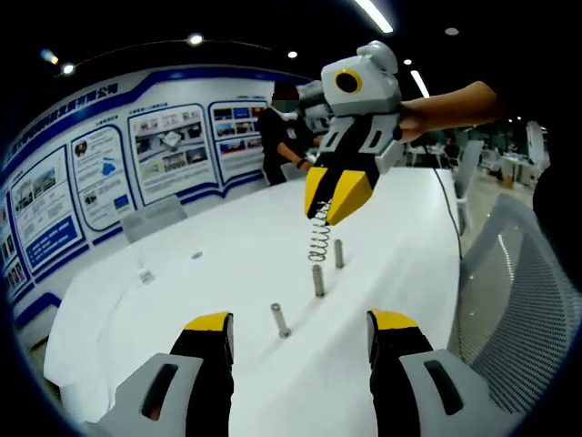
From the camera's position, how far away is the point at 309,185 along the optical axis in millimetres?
172

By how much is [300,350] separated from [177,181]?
7.319ft

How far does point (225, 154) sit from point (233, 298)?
7.549 ft

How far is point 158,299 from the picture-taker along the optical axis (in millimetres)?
325

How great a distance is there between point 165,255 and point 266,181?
233.8cm

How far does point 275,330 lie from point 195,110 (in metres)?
2.49

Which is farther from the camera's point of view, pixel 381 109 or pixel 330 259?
pixel 330 259

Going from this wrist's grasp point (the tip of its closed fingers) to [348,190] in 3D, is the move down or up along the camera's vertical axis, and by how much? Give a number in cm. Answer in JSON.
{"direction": "up", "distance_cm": 8.3}

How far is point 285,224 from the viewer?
633 mm

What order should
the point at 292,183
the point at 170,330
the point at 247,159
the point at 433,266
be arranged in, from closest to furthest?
the point at 170,330, the point at 433,266, the point at 292,183, the point at 247,159

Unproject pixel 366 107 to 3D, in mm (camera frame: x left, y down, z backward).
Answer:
(-71, -119, -165)

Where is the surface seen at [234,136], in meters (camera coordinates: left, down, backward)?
(0.828, -1.142, -2.260)

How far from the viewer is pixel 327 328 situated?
23.5cm

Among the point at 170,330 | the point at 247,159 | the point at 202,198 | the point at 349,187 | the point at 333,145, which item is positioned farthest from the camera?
the point at 247,159

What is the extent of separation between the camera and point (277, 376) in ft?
0.57

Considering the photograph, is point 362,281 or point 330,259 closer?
point 362,281

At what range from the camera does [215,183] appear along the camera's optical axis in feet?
7.24

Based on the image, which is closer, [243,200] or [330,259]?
[330,259]

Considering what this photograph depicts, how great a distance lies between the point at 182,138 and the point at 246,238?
1.96m

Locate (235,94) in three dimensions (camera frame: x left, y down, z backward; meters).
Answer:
(0.844, -1.775, -2.135)

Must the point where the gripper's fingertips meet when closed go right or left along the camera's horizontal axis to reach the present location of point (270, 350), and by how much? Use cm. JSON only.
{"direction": "left", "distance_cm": 3.9}

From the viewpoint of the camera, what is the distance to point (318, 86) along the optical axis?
2.24 metres

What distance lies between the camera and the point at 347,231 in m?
0.51

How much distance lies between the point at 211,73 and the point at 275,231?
2588 mm

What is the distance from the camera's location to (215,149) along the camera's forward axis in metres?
2.12

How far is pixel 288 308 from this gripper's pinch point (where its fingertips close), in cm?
18.6

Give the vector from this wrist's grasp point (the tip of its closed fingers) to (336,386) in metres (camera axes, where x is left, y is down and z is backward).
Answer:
(-0.039, 0.119, -0.035)
